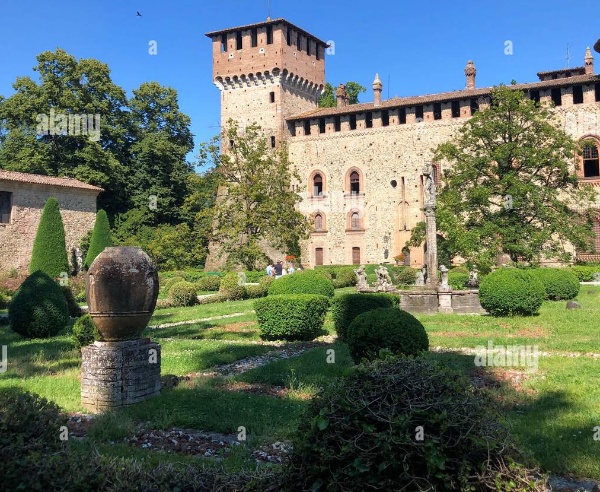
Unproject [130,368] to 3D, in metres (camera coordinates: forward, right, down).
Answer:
(6.64, -2.12, 1.53)

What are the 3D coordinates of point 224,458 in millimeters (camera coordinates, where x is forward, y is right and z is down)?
(4707, -669, 1893)

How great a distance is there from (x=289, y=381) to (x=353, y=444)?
192 inches

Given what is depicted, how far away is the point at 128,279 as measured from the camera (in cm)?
669

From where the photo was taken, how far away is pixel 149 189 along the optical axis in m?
39.1

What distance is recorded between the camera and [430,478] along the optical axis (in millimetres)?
2677

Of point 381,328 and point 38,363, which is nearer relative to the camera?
point 381,328

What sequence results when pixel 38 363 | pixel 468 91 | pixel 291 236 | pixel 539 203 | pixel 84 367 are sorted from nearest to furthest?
pixel 84 367 → pixel 38 363 → pixel 539 203 → pixel 291 236 → pixel 468 91

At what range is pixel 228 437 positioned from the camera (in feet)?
17.8

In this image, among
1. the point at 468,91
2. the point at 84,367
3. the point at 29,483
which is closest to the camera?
the point at 29,483

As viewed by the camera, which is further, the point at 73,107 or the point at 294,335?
the point at 73,107

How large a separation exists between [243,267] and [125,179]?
13.4m

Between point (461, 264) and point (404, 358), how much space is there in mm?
28938

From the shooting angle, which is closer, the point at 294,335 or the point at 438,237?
the point at 294,335

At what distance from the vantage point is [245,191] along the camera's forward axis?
92.7 ft

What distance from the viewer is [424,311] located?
16.0m

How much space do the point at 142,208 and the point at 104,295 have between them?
3330 centimetres

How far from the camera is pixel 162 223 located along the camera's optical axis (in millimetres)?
39461

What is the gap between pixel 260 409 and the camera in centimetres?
622

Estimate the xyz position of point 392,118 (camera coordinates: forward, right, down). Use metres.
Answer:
(37.85, 6.90, -9.49)

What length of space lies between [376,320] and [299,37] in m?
38.3

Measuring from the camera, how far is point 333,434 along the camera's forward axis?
297 centimetres

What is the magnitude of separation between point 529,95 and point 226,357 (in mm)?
30210
